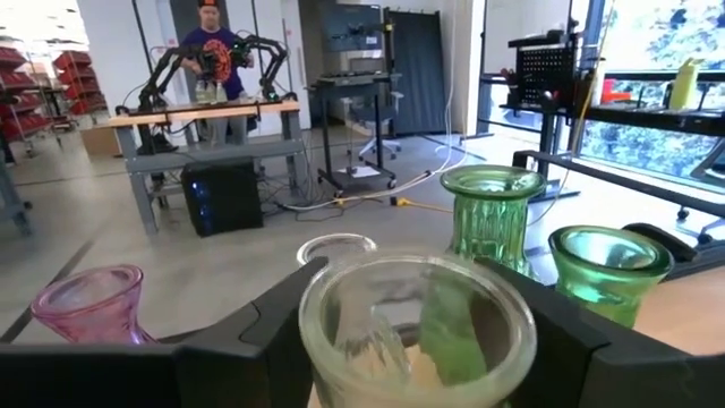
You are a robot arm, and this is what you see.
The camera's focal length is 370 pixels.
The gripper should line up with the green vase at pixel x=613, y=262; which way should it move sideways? right
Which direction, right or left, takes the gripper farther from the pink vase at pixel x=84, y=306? right
